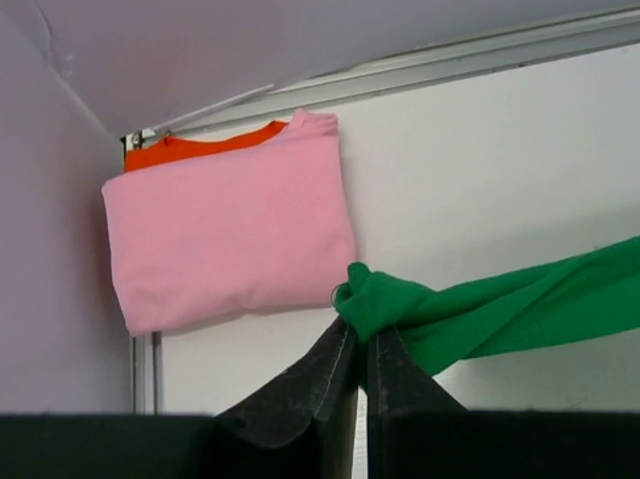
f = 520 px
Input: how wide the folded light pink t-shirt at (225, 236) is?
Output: around 24.9 cm
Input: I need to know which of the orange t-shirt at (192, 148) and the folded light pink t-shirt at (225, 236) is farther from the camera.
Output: the orange t-shirt
